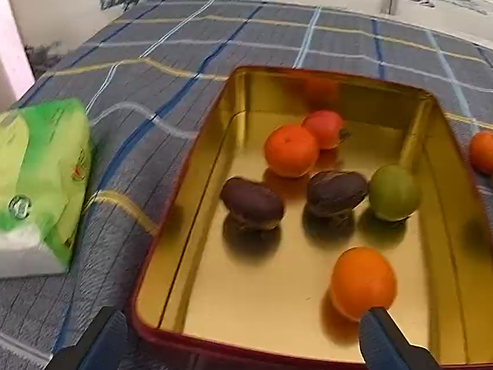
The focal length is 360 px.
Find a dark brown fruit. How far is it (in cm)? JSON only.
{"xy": [250, 201], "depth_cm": 20.5}
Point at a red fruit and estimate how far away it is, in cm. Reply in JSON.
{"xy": [324, 123], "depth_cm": 26.4}
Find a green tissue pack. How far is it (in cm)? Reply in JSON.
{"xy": [14, 203], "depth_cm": 19.0}
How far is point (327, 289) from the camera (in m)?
0.202
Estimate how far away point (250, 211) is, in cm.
20.5
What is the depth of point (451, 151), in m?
0.225
